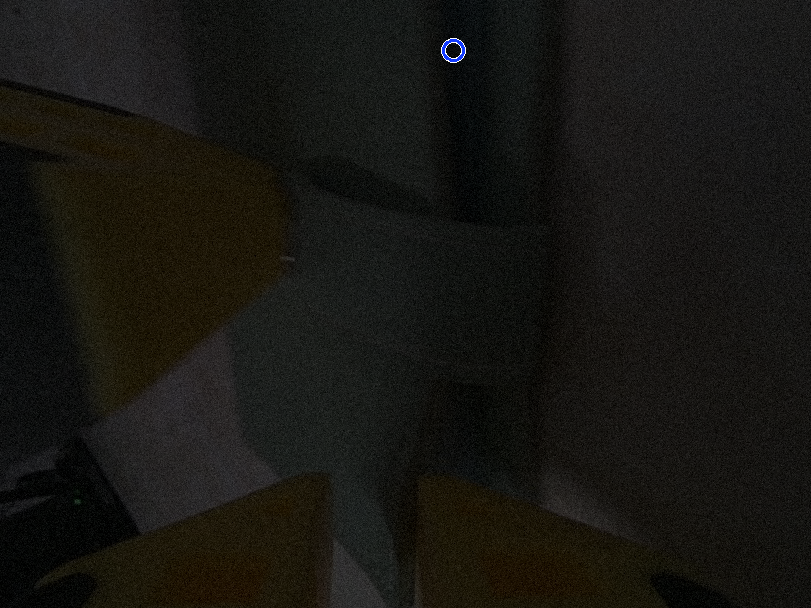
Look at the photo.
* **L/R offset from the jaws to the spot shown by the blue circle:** right: 0.4 inches
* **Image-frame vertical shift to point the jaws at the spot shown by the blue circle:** up
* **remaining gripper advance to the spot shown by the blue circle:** 0.9 inches
